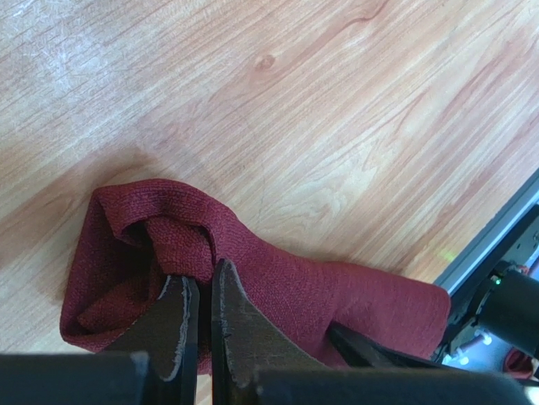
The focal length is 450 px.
depth of the cloth @ 161,230
Answer in cm. Format: JSON

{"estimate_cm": 14.1}

what's the side-to-side gap from the fingers to the cloth @ 161,230
Answer in cm. Format: JSON Positive means right.

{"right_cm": -1.4}

